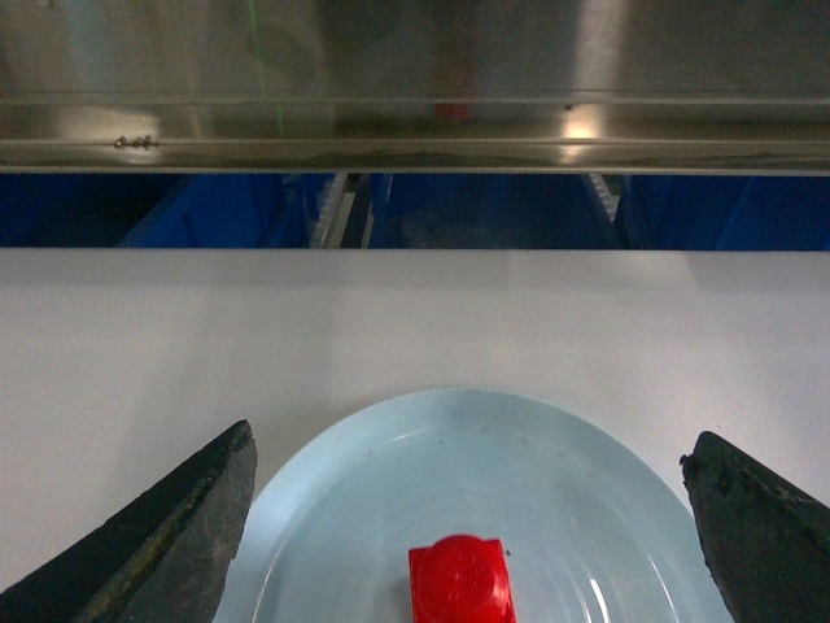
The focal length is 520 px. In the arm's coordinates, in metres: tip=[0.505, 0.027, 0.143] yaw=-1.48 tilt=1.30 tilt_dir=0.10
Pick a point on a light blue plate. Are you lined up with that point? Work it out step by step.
Light blue plate: pixel (428, 469)
Going straight down, the gripper lands at: (462, 562)
Gap right in the image ≈ -0.011 m
Gap up in the image ≈ 0.058 m
Image right, in the arm's axes = (cos(yaw), sin(yaw)) = (cos(-1.48), sin(-1.48)) = (0.091, -0.996)
Image up, in the arm's axes = (-sin(yaw), cos(yaw)) = (0.996, 0.091)
Move = gap right × image right + gap up × image up = -0.011 × (0.091, -0.996) + 0.058 × (0.996, 0.091) = (0.057, 0.016) m
New position = tip + move = (0.505, 0.027) + (0.057, 0.016) = (0.562, 0.043) m
Length of the move = √(0.057² + 0.016²) = 0.059 m
Lined up (within 0.02 m)? 0.059 ≥ 0.02, so no
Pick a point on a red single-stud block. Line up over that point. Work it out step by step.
Red single-stud block: pixel (463, 588)
Going straight down, the gripper lands at: (462, 562)
Gap right in the image ≈ 0.000 m
Gap up in the image ≈ -0.006 m
Image right, in the arm's axes = (cos(yaw), sin(yaw)) = (cos(-1.48), sin(-1.48)) = (0.091, -0.996)
Image up, in the arm's axes = (-sin(yaw), cos(yaw)) = (0.996, 0.091)
Move = gap right × image right + gap up × image up = 0.000 × (0.091, -0.996) + (-0.006) × (0.996, 0.091) = (-0.006, -0.001) m
New position = tip + move = (0.505, 0.027) + (-0.006, -0.001) = (0.499, 0.026) m
Length of the move = √((-0.006)² + (-0.001)²) = 0.006 m
Lined up before moving (within 0.02 m)? 0.006 < 0.02, so yes
